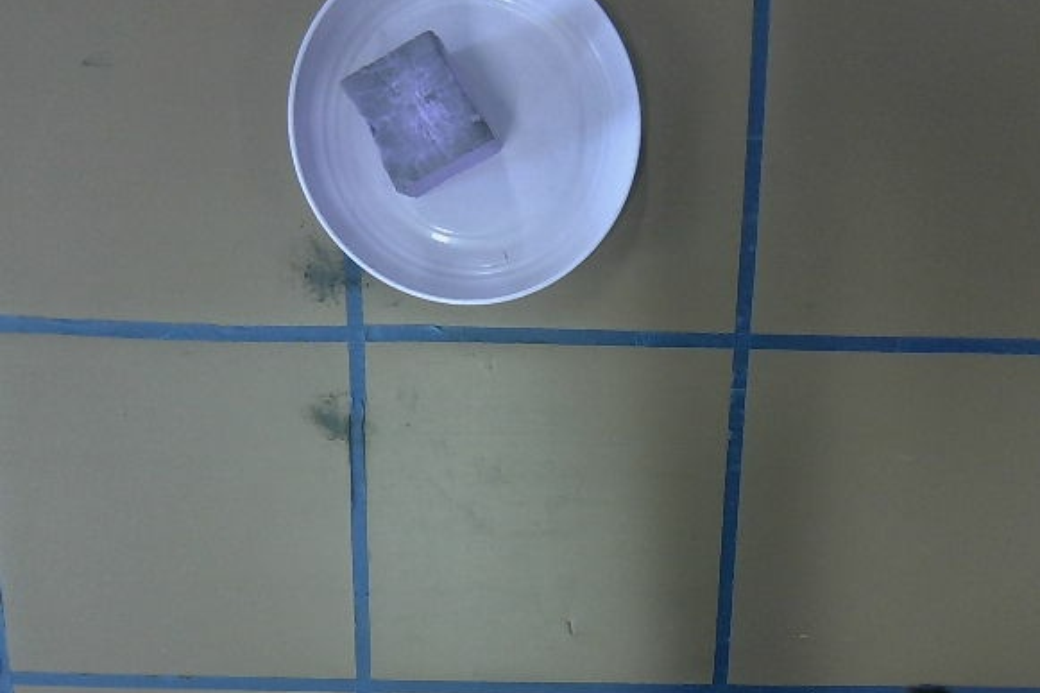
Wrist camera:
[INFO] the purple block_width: 52 mm.
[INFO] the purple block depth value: 434 mm.
